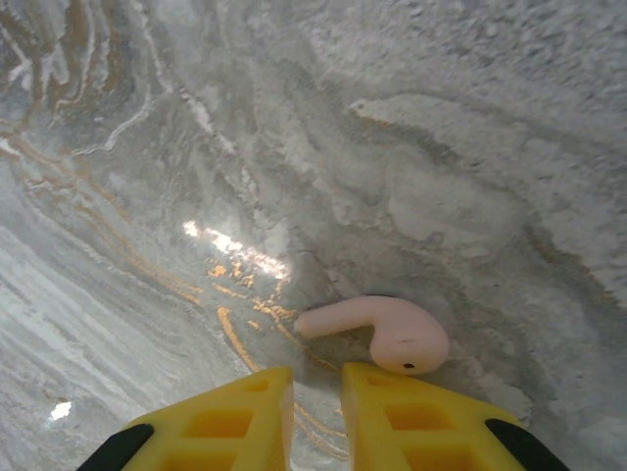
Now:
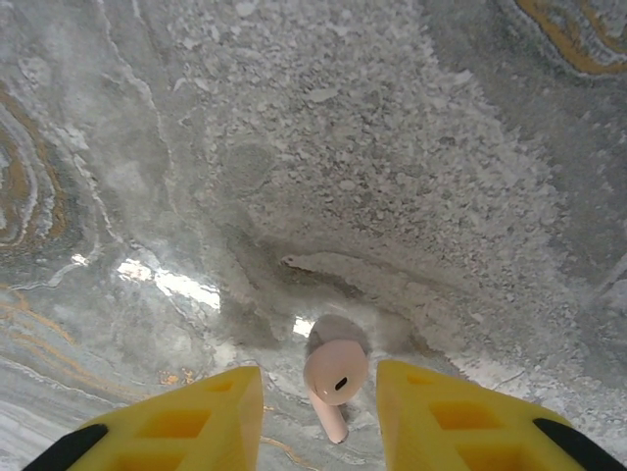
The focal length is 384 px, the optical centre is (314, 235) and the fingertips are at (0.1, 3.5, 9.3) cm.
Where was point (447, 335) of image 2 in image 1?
[587, 229]
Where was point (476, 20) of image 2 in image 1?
out of view
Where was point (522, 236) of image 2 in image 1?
out of view
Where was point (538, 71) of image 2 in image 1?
out of view
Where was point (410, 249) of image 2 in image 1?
[536, 84]
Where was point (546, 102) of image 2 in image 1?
out of view
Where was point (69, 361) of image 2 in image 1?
[122, 240]
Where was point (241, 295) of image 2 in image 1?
[298, 160]
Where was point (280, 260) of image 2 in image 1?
[348, 108]
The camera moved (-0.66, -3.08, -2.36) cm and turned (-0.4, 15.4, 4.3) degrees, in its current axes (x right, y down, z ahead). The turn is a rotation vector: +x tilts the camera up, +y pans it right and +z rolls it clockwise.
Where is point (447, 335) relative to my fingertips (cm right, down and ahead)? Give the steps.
Match in image 1: (587, 229)
Lens distortion: small
Corrected for the turn = (587, 229) rotated by (0.4, -15.4, -4.3) degrees = (453, 213)
Disparity in y = 213 − 335 = -122 px
Pixels from centre = 213 − 235 = -22 px
Depth = (focal length × move down − pixels from centre × move ahead) ÷ disparity = (384 × (-3.08) − (-22) × (-2.36)) ÷ (-122) = (-1182.72 − 51.92) ÷ (-122) = -1234.64 ÷ (-122) = 10.1 cm
Right of the camera = (x − centre x) × depth ÷ focal length = (447 − 314) × 10.1 ÷ 384 = 3.5 cm
Down from the camera = (y − centre y) × depth ÷ focal length = (335 − 235) × 10.1 ÷ 384 = 2.6 cm
From the fingertips = (right, down, depth) − fingertips = (3.5, 2.6, 10.1) − (0.1, 3.5, 9.3) = (3.4, -0.9, 0.8) cm
Would the fingertips close on that exact spot? maybe
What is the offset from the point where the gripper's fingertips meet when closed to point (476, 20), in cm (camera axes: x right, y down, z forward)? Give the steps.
Match in image 1: out of view, so can't triangulate
Depth ≈ 7.6 cm
Right of the camera = (x − centre x) × depth ÷ focal length = (476 − 314) × 7.6 ÷ 384 = 3.2 cm
Down from the camera = (y − centre y) × depth ÷ focal length = (20 − 235) × 7.6 ÷ 384 = -4.3 cm
From the fingertips = (right, down, depth) − fingertips = (3.2, -4.3, 7.6) − (0.1, 3.5, 9.3) = (3.1, -7.8, -1.7) cm
Would the fingertips close on that exact spot? no
